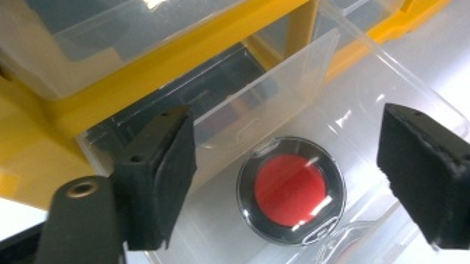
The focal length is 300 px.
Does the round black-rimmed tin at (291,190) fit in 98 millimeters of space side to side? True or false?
True.
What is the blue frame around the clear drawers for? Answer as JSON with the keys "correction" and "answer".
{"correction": "The frame is yellow, not blue.", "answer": "It seems to hold the clear drawers."}
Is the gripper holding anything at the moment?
No, it doesn't appear to be
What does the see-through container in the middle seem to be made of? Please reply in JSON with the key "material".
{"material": "clear plastic"}
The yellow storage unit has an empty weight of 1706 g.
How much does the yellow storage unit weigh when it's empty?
1706 g
